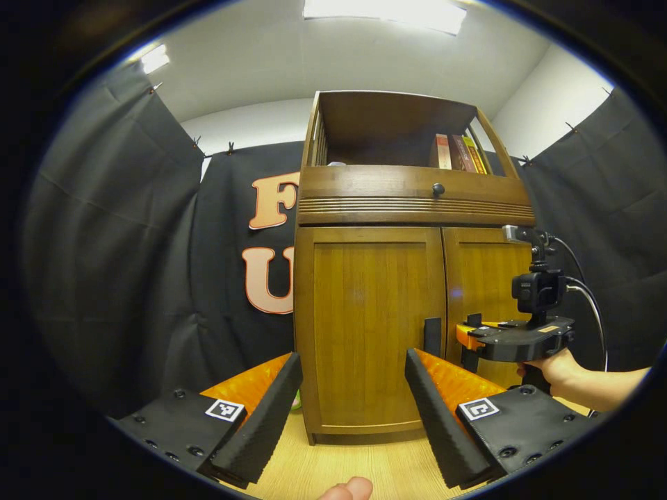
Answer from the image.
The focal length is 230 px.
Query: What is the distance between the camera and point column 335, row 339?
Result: 14.4 inches
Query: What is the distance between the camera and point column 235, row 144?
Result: 46.4 inches
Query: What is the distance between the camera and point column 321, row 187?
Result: 17.3 inches
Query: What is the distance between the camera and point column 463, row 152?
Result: 23.0 inches
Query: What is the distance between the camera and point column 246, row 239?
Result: 37.6 inches
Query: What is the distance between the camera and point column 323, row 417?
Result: 12.9 inches
